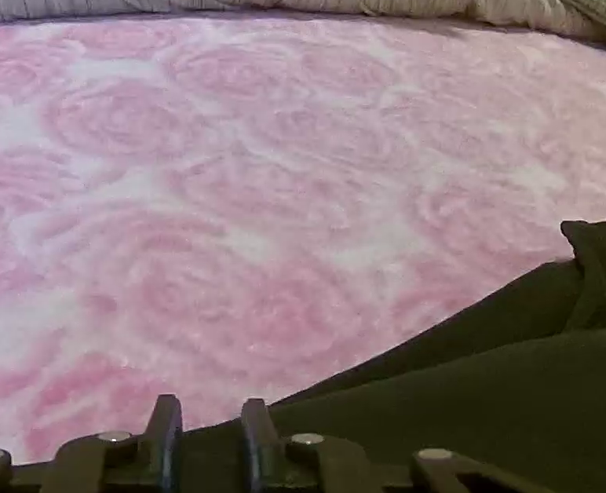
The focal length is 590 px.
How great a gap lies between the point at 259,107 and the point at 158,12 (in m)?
0.249

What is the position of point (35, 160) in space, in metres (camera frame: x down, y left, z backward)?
(-0.052, 0.155, -0.315)

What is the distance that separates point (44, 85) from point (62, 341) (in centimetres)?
28.1

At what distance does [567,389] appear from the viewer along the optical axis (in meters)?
0.166

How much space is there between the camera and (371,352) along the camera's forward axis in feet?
0.757

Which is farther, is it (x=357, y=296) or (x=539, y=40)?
(x=539, y=40)

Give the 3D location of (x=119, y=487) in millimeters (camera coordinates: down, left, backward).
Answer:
(39, 29, -87)

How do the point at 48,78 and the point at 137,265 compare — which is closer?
the point at 137,265

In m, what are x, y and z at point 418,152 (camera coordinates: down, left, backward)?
(-0.066, -0.082, -0.405)

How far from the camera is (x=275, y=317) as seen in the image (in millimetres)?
238

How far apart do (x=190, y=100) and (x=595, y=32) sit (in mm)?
782

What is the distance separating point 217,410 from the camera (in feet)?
0.626

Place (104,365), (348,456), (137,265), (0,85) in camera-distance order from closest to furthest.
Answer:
(348,456) < (104,365) < (137,265) < (0,85)

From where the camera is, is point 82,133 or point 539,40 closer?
point 82,133

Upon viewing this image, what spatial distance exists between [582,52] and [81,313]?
33.08 inches

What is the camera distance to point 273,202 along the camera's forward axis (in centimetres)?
31.6

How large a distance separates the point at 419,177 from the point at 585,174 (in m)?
0.163

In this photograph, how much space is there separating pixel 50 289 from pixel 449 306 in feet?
0.580

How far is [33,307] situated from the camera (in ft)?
0.715

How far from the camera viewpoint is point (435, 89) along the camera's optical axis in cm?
52.2

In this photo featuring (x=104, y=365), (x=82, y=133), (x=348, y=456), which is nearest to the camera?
(x=348, y=456)

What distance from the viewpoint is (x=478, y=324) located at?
20.4 cm

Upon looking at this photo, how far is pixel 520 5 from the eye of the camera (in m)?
0.775
